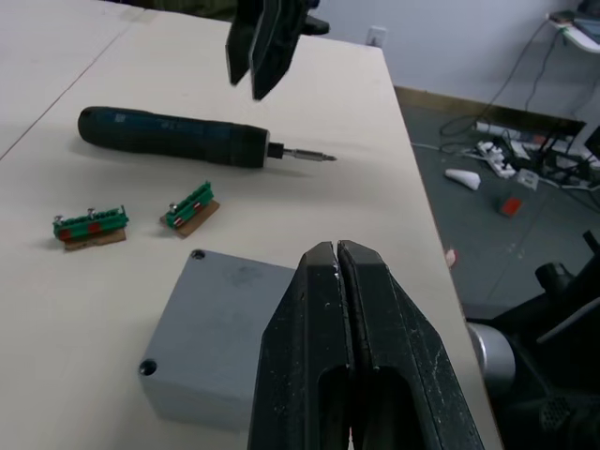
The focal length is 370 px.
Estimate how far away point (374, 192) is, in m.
0.36
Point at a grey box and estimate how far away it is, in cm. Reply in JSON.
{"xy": [199, 365], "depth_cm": 16.7}
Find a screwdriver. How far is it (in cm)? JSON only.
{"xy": [117, 128], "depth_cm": 32.1}
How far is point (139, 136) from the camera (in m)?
0.33
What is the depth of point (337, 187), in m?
0.36
